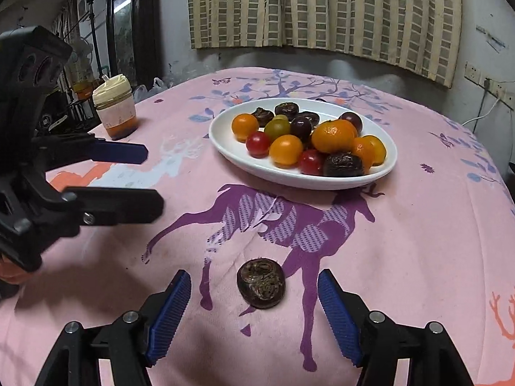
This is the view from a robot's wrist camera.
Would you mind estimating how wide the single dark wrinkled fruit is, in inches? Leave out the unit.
1.3
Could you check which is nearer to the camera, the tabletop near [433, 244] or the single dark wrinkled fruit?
single dark wrinkled fruit
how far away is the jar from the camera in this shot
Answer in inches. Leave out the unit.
12.3
